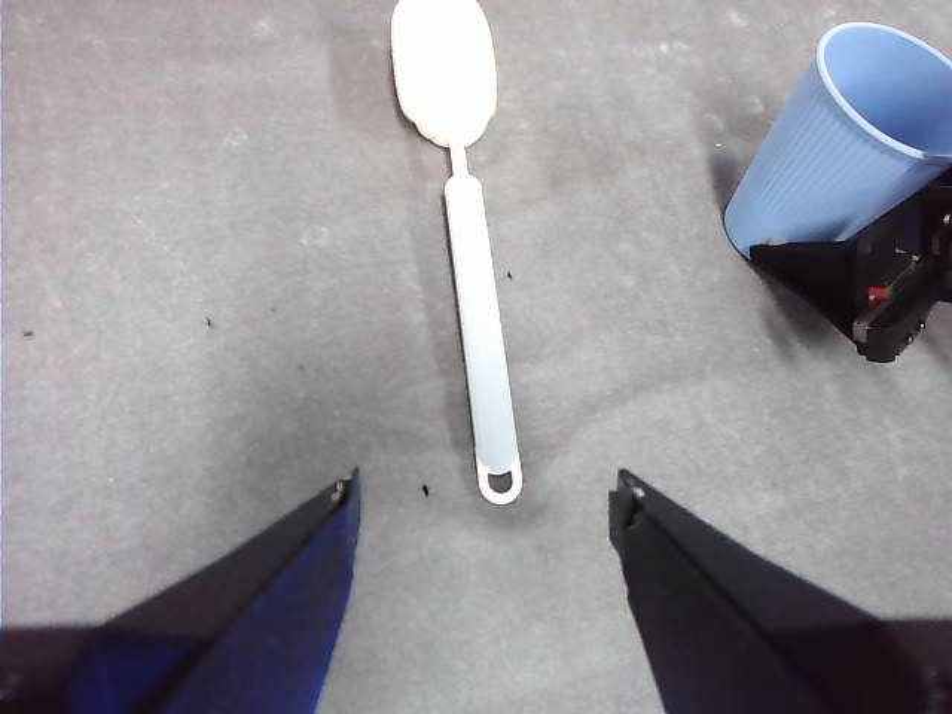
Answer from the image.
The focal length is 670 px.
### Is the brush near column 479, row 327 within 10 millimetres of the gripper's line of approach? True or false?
False

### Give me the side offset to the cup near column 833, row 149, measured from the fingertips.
Right: 151 millimetres

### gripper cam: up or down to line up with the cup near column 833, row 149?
Up

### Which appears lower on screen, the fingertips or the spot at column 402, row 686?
The spot at column 402, row 686

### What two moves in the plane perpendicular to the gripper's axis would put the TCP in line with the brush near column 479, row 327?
Left: 4 millimetres and down: 24 millimetres

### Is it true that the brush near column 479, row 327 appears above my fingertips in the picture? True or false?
True

